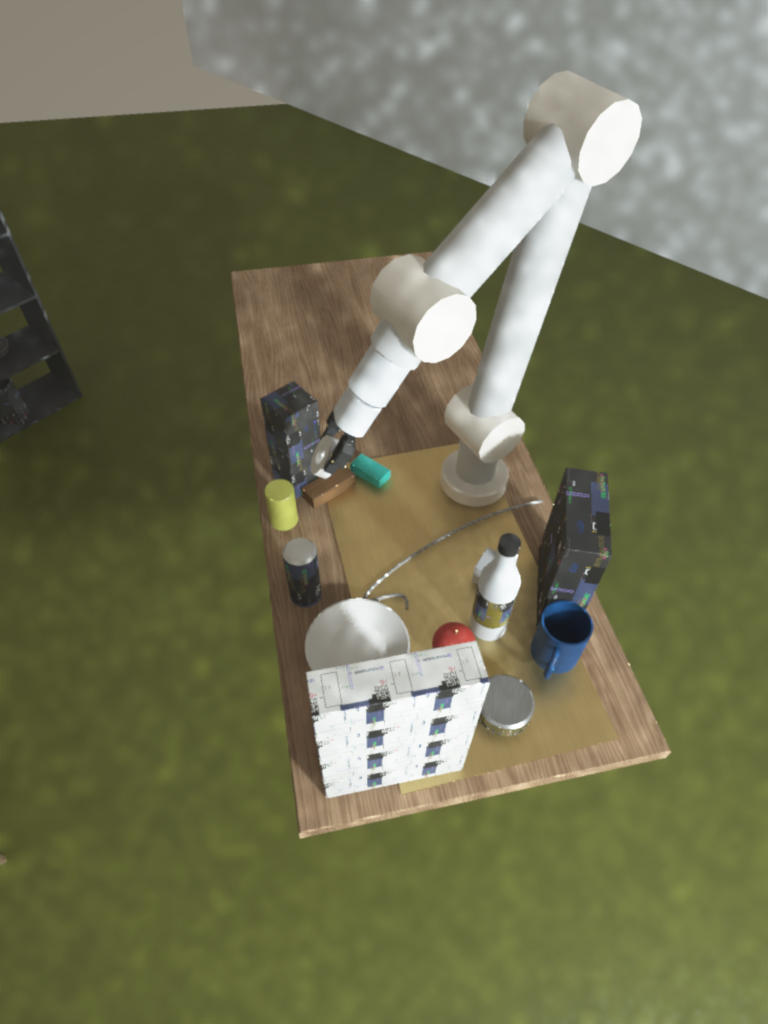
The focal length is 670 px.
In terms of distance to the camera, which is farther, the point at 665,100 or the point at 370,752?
the point at 665,100

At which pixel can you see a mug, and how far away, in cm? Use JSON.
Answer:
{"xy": [564, 628], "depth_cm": 108.2}

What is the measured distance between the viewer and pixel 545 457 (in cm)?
254.7

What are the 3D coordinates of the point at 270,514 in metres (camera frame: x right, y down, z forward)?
(-0.203, 0.004, 1.200)

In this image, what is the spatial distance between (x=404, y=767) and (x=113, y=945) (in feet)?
3.735

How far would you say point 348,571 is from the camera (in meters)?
1.168

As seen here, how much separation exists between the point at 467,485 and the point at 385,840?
1.003 m

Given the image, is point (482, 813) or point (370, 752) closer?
point (370, 752)

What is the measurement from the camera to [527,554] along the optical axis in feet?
3.925

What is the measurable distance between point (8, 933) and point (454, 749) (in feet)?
4.469

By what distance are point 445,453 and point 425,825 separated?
3.272ft

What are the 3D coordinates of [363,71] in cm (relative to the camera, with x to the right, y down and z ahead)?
(-12.3, -265.1, 403.6)

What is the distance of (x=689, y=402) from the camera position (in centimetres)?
275.4

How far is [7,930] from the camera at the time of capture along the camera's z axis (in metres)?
1.568

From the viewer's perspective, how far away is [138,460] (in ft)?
8.229

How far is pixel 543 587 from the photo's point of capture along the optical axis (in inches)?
42.74

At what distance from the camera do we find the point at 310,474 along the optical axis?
125.3 centimetres

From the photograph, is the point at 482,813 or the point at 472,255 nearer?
the point at 472,255
